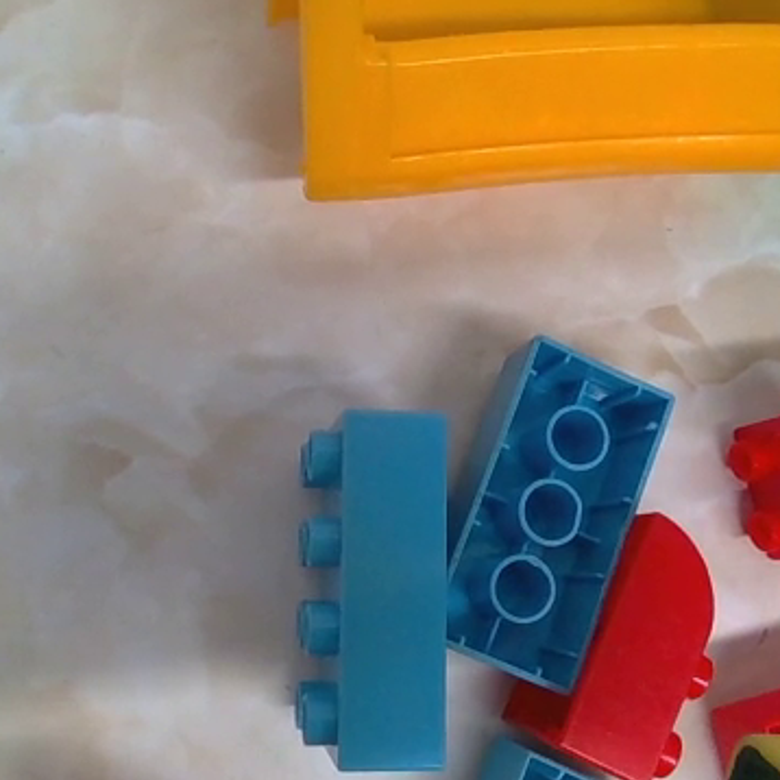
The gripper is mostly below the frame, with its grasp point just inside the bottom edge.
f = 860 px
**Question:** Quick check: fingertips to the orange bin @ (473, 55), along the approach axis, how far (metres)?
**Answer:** 0.100 metres.

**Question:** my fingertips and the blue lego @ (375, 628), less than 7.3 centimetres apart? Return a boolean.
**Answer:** True

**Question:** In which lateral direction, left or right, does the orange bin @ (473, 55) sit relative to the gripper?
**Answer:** Right.

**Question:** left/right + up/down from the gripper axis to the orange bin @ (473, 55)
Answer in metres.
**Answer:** 0.022 metres right and 0.070 metres up.

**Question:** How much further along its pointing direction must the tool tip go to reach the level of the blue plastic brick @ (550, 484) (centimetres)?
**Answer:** 8.0 centimetres.

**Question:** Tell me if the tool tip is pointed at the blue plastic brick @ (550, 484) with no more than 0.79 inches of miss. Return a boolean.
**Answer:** False

